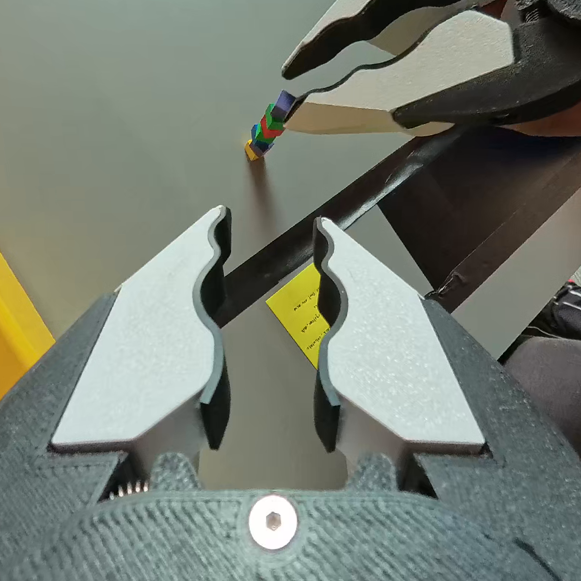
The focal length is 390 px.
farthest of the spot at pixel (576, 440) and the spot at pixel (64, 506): spot at pixel (576, 440)
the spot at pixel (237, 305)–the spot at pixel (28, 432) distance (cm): 18
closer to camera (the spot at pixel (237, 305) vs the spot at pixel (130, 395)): spot at pixel (130, 395)
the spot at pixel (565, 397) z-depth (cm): 27
